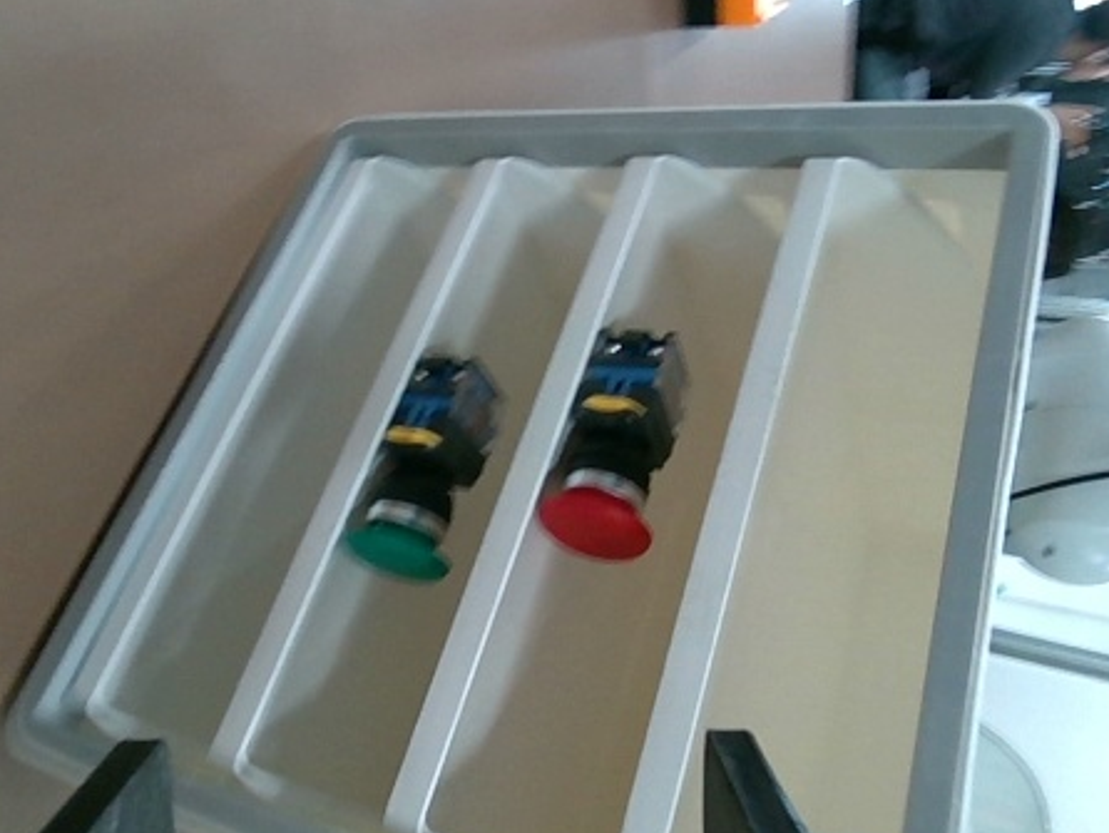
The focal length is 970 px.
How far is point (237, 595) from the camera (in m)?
0.360
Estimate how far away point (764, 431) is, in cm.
28.4
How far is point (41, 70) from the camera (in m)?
0.305
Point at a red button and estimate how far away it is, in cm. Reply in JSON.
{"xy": [605, 463], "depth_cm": 31.6}
